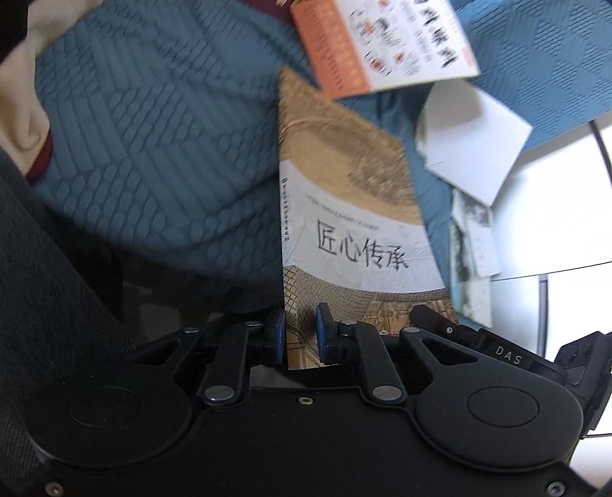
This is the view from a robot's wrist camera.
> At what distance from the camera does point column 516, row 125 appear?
about 36.3 cm
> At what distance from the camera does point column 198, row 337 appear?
about 8.6 cm
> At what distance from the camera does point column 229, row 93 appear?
about 21.1 cm
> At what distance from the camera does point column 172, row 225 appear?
about 16.8 cm
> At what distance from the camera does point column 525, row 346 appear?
about 46.9 cm
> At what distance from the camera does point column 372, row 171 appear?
about 29.0 cm
